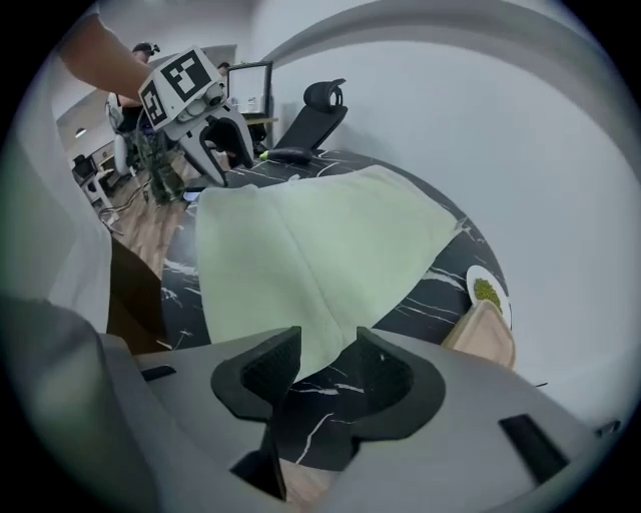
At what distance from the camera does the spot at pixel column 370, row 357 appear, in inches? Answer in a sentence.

Along the camera's viewing axis, the spot at pixel column 370, row 357 is 3.4 in out.

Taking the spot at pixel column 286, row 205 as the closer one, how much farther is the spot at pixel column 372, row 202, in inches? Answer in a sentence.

The camera's distance to the spot at pixel column 372, row 202 is greater than its distance to the spot at pixel column 286, row 205 by 1.7 in.

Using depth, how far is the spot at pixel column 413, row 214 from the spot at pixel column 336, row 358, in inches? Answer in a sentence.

The spot at pixel column 413, row 214 and the spot at pixel column 336, row 358 are 12.7 in apart.

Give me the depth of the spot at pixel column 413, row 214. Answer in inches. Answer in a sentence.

The spot at pixel column 413, row 214 lies at roughly 12.2 in from the camera.

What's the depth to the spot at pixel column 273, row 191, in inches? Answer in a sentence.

The range from the camera to the spot at pixel column 273, row 191 is 11.3 in.

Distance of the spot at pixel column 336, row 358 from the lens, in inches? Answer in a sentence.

As far as I can tell, the spot at pixel column 336, row 358 is 5.4 in from the camera.

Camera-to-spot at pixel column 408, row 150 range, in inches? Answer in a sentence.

The camera sees the spot at pixel column 408, row 150 at a depth of 23.4 in.

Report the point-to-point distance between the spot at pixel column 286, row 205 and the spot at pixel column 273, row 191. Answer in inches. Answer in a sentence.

The vector from the spot at pixel column 286, row 205 to the spot at pixel column 273, row 191 has a length of 2.3 in.

